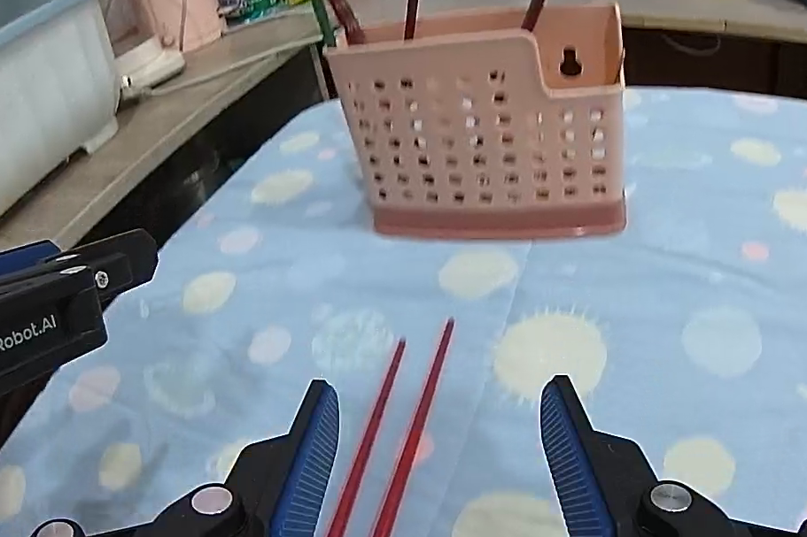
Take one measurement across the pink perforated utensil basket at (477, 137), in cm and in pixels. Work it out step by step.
Real size: about 16.2 cm
Edges: (472, 9), (484, 238)
Apparent size = sqrt((484 - 472)^2 + (238 - 9)^2) = 229 px
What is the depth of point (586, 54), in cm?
34.7
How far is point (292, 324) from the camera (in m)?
0.355
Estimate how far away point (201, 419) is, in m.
0.303
